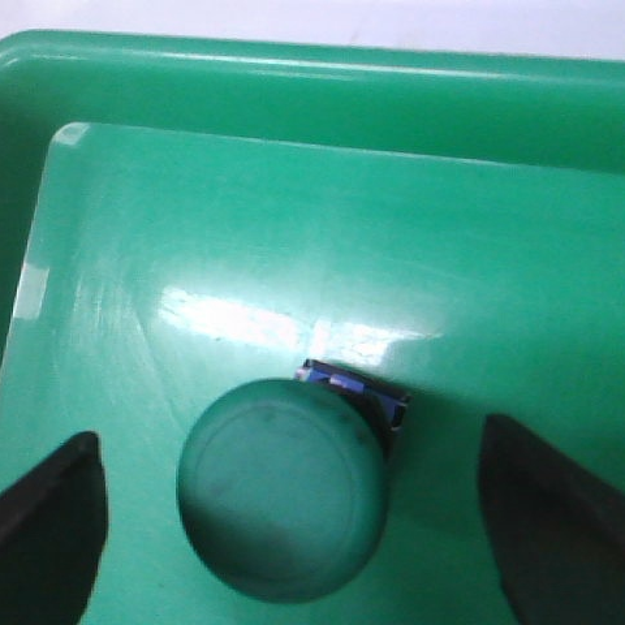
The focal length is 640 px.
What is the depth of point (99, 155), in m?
0.217
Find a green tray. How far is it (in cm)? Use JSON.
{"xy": [473, 231], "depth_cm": 18.5}
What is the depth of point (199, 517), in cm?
11.3
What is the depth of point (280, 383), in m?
0.115
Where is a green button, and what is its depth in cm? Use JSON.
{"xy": [281, 465], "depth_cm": 11.0}
